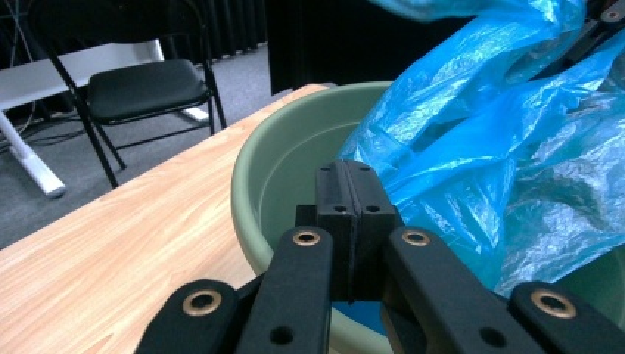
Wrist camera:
Would the spot at (131, 258) be farther from the viewpoint than the spot at (114, 96)? Yes or no? -> no
What is the depth value of the spot at (59, 191)? -> Around 51.6 inches.
depth of the spot at (131, 105) -> 39.8 inches or so.
Give me the depth of the spot at (345, 334). -> 4.3 inches.
For this image, determine the depth of the spot at (435, 266). -> The spot at (435, 266) sits about 2.5 inches away.
Give me the depth of the spot at (131, 75). -> 46.1 inches from the camera.
What distance is there between the spot at (131, 105) and the spot at (435, 266)? -> I get 45.1 inches.
